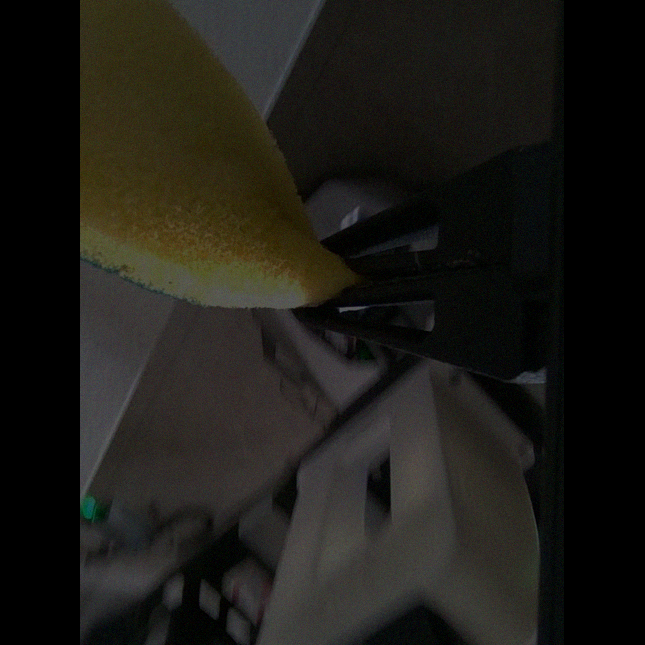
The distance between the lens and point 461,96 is 106.1 cm.
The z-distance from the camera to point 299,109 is 104.2 cm.
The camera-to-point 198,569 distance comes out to 48.1 cm.
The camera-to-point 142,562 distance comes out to 170.5 cm.
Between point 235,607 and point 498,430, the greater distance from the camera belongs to point 235,607.
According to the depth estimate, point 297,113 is 104.4 cm from the camera.
